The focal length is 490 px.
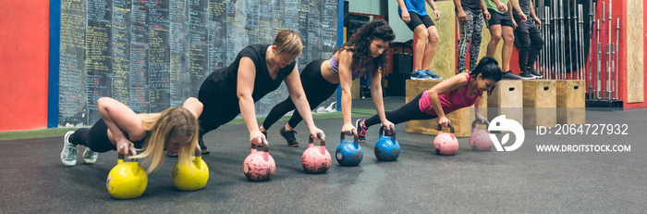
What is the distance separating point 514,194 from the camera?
7.33 ft

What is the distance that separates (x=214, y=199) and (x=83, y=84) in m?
3.86

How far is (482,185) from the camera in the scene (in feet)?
7.95

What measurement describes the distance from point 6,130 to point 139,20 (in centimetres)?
177

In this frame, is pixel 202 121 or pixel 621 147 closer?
pixel 202 121

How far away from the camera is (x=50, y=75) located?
5.07 metres

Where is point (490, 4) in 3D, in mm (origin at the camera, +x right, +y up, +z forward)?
(1704, 1048, 5031)

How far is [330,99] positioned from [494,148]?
413 cm

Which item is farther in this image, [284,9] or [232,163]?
[284,9]

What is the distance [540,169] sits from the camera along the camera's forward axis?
115 inches

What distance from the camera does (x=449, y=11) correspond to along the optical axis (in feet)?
18.8

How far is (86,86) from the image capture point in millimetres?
5312

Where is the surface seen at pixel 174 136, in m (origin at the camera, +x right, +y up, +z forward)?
(-0.64, -0.13, 2.12)

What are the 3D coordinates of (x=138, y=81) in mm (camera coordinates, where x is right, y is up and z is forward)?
(-2161, 291, 5742)

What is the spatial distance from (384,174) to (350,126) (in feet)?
1.26

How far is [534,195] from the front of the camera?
220cm

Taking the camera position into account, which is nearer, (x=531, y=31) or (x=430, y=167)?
(x=430, y=167)

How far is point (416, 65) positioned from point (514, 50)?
480 cm

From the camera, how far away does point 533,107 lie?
539cm

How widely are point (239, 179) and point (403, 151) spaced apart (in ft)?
4.89

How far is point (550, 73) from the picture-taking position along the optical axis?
8773 millimetres

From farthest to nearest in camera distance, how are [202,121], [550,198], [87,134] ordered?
[202,121] > [87,134] > [550,198]

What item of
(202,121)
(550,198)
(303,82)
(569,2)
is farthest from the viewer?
(569,2)
